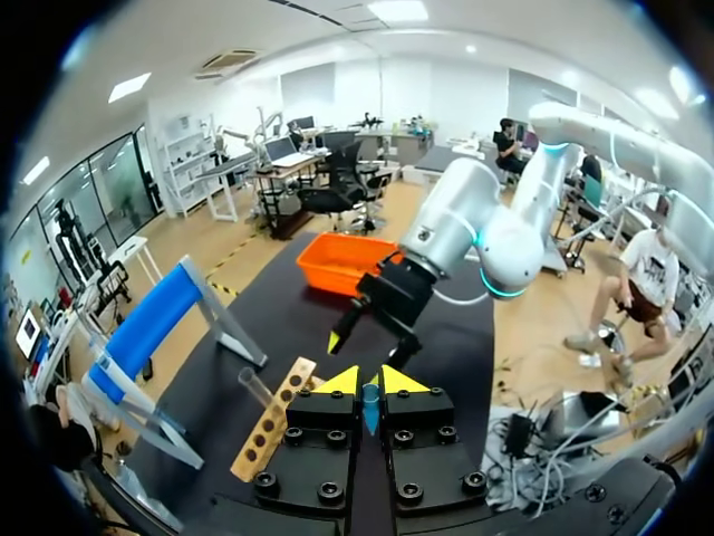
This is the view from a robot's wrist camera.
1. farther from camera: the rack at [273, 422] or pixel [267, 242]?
pixel [267, 242]
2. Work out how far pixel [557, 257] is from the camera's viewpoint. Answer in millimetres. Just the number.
1815
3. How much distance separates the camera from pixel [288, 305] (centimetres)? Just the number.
59.4
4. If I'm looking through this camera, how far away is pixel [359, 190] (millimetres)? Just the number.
1901
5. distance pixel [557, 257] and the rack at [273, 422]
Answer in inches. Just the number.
101.0
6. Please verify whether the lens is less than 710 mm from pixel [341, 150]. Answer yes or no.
no
